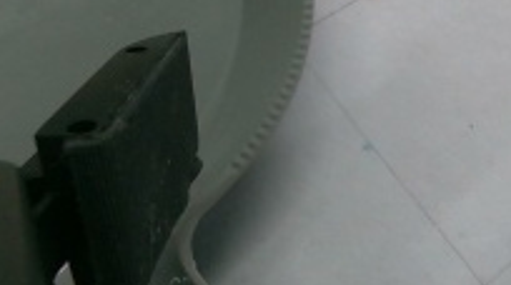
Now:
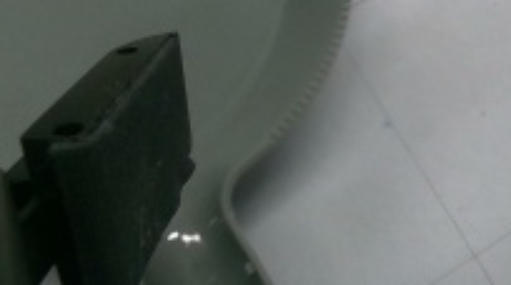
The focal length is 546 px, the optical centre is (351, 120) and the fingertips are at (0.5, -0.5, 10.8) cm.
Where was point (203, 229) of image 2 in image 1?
out of view
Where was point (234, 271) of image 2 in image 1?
out of view
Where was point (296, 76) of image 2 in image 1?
[259, 102]
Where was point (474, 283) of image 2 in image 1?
out of view
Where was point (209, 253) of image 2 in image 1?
out of view
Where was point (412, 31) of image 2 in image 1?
[382, 45]
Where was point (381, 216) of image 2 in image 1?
[372, 252]
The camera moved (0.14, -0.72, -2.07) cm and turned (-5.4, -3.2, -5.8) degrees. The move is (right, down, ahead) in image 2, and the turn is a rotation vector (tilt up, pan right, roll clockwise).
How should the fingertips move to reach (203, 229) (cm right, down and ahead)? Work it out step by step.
Same point in image 1: out of view, so can't triangulate
Depth: about 15.1 cm
Right of the camera = (x - centre x) * depth / focal length = (203 - 351) * 15.1 / 546 = -4.1 cm
Down from the camera = (y - centre y) * depth / focal length = (229 - 120) * 15.1 / 546 = 3.0 cm
From the fingertips = (right, down, depth) - fingertips = (-4.1, 3.0, 15.1) - (0.5, -0.5, 10.8) = (-4.6, 3.5, 4.3) cm
Between the fingers? no
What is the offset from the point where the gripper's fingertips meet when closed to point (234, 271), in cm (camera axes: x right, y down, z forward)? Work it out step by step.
Same point in image 1: out of view, so can't triangulate
Depth: about 14.8 cm
Right of the camera = (x - centre x) * depth / focal length = (234 - 351) * 14.8 / 546 = -3.2 cm
Down from the camera = (y - centre y) * depth / focal length = (271 - 120) * 14.8 / 546 = 4.1 cm
From the fingertips = (right, down, depth) - fingertips = (-3.2, 4.1, 14.8) - (0.5, -0.5, 10.8) = (-3.7, 4.6, 4.0) cm
Between the fingers? no
